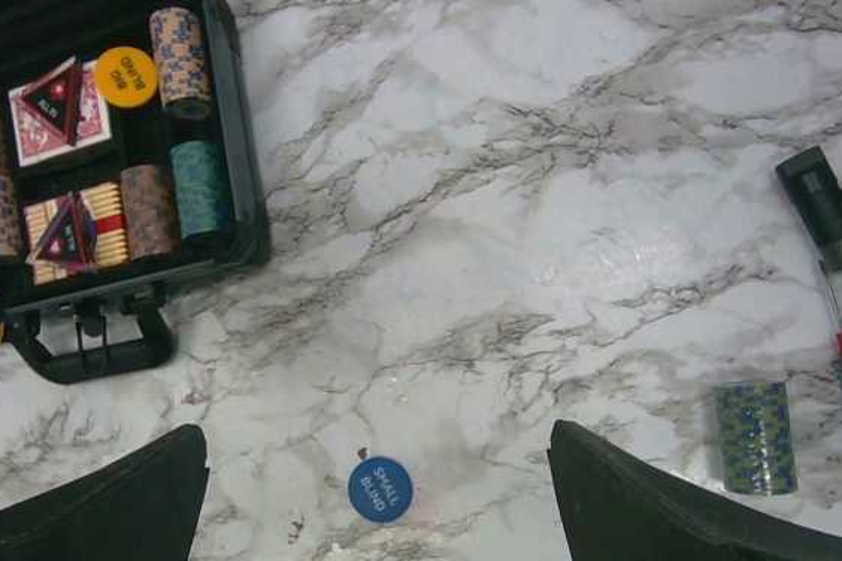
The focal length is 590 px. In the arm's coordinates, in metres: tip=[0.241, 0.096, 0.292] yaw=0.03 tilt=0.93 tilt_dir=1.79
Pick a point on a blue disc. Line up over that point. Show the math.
Blue disc: at (381, 484)
Spot straight below the gripper: (491, 401)
Gap right in the picture: about -0.082 m
Gap up in the picture: about -0.061 m
Picture right, in the arm's axes = (cos(yaw), sin(yaw)) = (cos(0.03), sin(0.03)) = (1.000, 0.030)
Picture up, in the arm's axes = (-sin(yaw), cos(yaw)) = (-0.030, 1.000)
Move = gap right * picture right + gap up * picture up = -0.082 * (1.000, 0.030) + (-0.061) * (-0.030, 1.000) = (-0.080, -0.063) m
New position = tip + move = (0.241, 0.096) + (-0.080, -0.063) = (0.161, 0.033) m
Length of the move = sqrt((-0.080)^2 + (-0.063)^2) = 0.102 m
Already lined up (within 0.02 m)? 0.102 >= 0.02, so no
